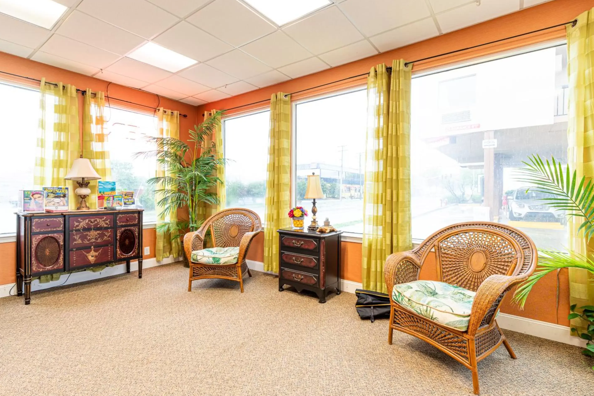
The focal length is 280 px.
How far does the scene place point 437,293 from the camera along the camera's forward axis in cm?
208

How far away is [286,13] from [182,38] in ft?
3.81

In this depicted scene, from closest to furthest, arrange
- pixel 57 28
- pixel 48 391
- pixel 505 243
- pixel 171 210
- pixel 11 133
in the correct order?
pixel 48 391, pixel 505 243, pixel 57 28, pixel 11 133, pixel 171 210

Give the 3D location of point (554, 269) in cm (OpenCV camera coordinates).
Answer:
(164, 45, 179)

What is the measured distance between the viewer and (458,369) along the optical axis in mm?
1931

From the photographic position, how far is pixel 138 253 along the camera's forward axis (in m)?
3.98

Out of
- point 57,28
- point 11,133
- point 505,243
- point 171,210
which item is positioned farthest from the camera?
point 171,210

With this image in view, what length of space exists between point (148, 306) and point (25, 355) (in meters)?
1.00

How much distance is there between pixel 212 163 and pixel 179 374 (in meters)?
3.17

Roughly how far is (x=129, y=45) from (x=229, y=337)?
10.3 feet

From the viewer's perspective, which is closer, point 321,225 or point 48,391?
point 48,391

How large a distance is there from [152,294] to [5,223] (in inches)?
75.5

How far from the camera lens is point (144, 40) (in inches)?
116

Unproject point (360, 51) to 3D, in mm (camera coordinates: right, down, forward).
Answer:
(722, -1644, 3165)

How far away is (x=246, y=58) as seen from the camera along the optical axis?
3350 millimetres

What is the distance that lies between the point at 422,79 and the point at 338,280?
2.49 meters

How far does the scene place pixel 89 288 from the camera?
3596 mm

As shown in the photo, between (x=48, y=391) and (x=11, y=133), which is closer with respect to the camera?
(x=48, y=391)

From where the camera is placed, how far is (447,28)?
107 inches

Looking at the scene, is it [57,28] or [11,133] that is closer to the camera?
[57,28]

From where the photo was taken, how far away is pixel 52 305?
3.06m

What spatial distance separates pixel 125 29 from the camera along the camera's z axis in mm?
2751

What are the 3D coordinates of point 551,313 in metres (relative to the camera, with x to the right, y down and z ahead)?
(2.09, 0.95, 2.32)
